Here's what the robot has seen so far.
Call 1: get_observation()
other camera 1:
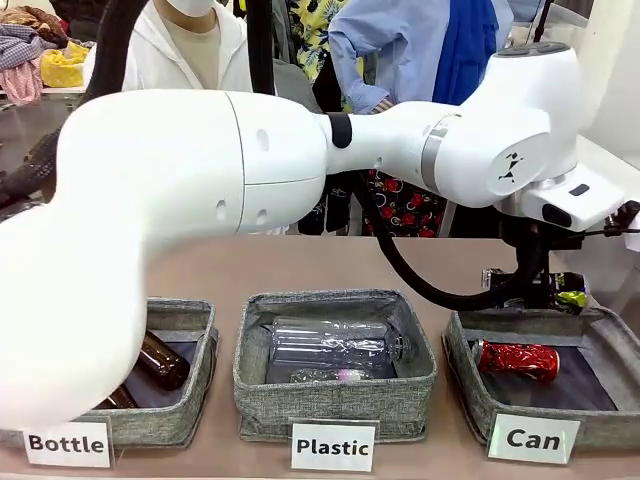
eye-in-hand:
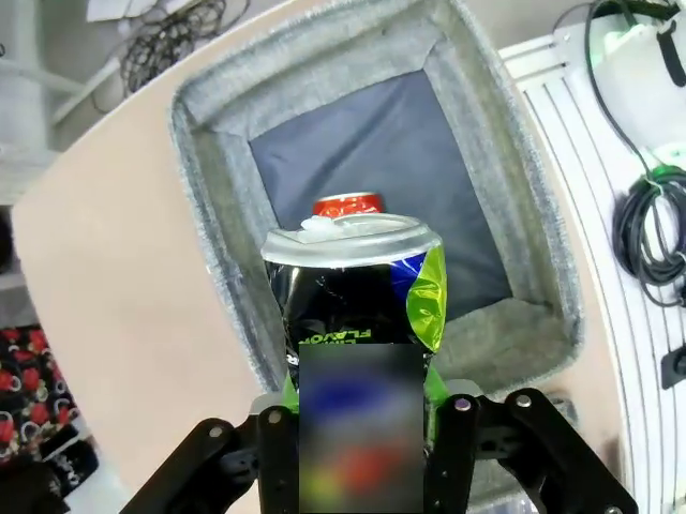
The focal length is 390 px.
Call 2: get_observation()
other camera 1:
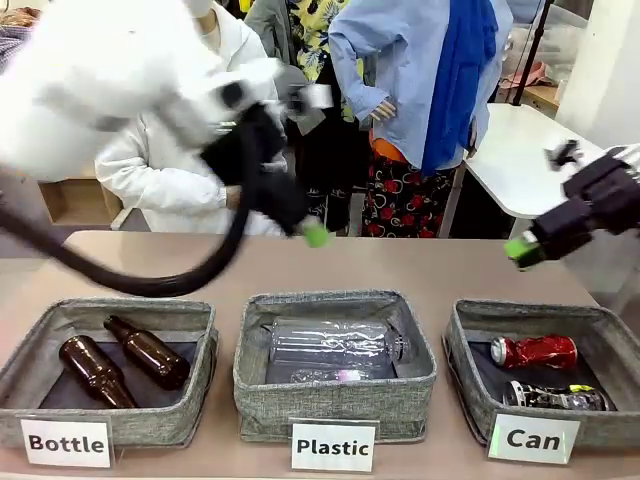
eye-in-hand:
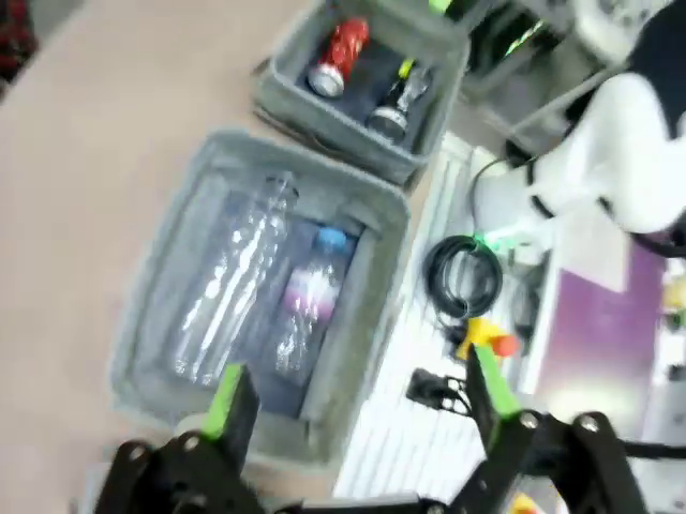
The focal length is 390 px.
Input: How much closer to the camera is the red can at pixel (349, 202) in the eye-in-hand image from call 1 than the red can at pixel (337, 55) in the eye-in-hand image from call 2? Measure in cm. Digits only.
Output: 19.8
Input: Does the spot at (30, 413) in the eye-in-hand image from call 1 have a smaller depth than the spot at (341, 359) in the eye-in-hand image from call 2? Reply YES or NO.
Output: NO
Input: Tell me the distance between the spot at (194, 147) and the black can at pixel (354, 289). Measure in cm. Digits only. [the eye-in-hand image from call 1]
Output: 21.8
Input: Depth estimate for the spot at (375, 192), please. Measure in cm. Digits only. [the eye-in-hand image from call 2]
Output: 38.9
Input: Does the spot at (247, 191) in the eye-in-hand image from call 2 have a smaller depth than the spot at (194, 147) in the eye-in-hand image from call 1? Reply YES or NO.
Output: NO
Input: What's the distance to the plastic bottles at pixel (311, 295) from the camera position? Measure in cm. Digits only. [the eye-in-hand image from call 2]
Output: 39.2
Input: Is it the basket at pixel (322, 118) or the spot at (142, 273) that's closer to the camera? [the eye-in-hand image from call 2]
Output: spot at (142, 273)
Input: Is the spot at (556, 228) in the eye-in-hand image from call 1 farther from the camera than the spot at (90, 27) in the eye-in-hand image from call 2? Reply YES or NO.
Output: NO
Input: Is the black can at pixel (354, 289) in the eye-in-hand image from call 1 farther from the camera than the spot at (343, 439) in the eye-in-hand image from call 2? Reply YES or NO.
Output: NO
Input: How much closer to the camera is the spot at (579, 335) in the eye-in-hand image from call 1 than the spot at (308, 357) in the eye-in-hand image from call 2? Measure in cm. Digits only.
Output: 20.3
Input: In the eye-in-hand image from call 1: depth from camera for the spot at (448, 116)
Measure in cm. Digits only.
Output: 28.8
